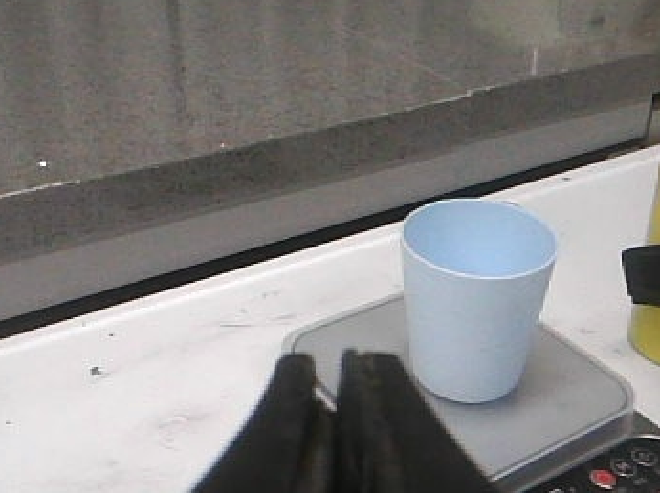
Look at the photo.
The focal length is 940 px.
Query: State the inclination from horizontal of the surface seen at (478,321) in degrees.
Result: 79
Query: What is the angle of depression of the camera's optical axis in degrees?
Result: 30
